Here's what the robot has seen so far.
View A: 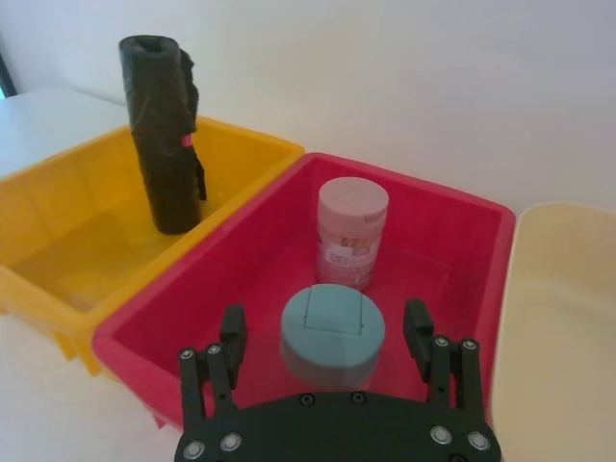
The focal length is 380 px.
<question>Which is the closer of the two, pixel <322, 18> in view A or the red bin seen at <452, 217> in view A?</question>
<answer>The red bin seen at <452, 217> in view A, by the look of it.</answer>
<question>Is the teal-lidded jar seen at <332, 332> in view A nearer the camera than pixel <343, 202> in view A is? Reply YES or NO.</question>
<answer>YES</answer>
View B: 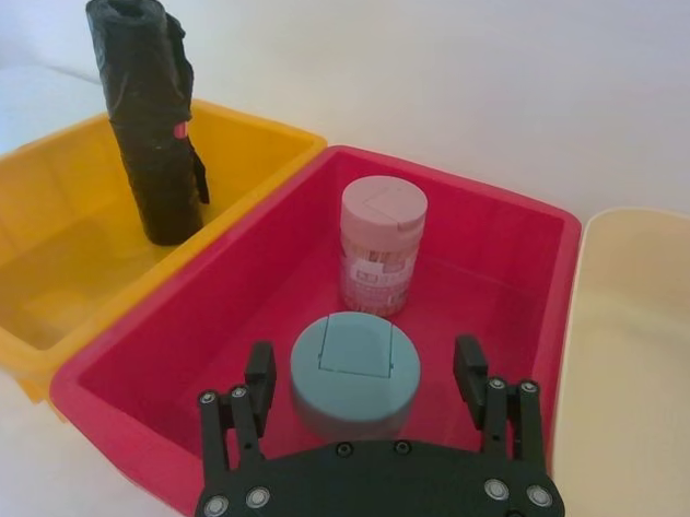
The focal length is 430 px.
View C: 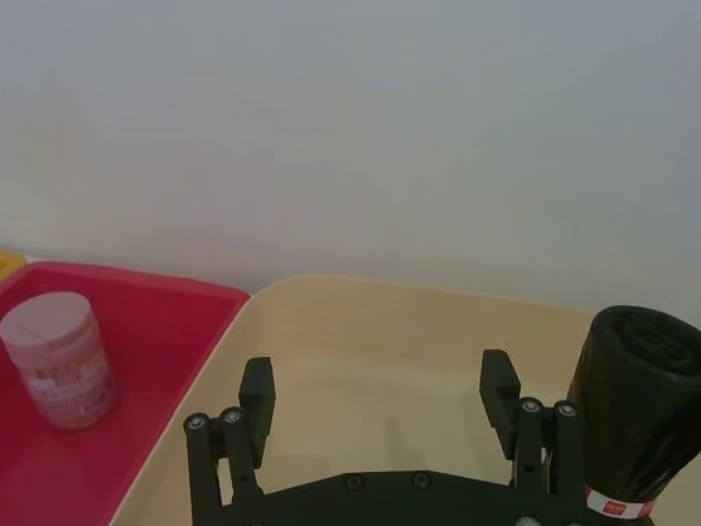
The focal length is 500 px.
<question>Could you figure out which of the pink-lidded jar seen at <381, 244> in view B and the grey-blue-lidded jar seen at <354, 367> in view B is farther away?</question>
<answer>I think the pink-lidded jar.</answer>
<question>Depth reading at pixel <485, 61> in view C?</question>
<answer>295 millimeters.</answer>
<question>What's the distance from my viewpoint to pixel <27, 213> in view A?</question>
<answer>Close to 307 millimeters.</answer>
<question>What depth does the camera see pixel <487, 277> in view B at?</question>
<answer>The camera is 319 millimeters from pixel <487, 277> in view B.</answer>
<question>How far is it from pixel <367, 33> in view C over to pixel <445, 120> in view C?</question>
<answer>My estimate is 73 millimeters.</answer>
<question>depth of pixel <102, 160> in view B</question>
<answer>Estimated at 344 millimeters.</answer>
